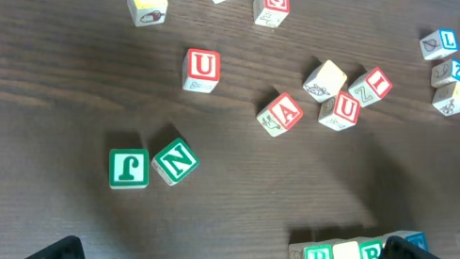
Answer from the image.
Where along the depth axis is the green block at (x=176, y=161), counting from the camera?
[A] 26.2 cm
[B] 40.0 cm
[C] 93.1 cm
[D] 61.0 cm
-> A
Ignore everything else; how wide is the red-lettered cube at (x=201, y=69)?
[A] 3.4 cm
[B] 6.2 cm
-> A
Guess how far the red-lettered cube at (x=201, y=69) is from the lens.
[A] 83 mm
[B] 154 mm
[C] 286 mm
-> C
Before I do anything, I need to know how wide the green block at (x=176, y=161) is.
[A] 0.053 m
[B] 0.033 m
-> B
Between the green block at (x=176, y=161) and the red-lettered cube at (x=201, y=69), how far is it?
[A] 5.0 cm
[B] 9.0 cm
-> B
